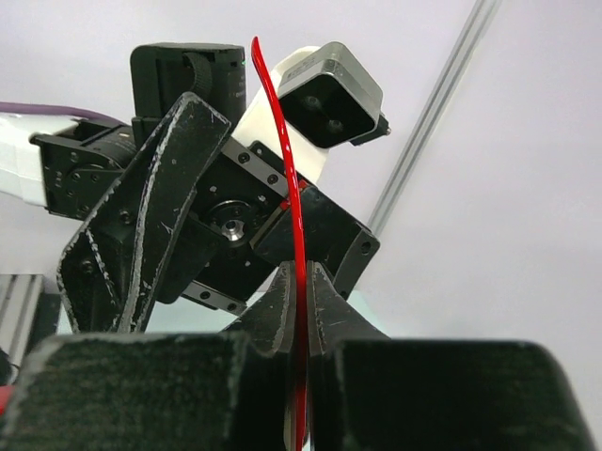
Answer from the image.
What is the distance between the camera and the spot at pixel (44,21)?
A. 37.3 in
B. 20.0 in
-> B
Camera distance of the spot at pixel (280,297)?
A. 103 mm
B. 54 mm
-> A
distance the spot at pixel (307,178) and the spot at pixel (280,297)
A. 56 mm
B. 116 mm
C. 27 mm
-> B
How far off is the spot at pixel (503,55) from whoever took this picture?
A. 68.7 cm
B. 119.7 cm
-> A
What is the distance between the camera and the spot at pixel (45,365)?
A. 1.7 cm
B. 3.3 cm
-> B
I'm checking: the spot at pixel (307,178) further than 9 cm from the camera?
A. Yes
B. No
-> A
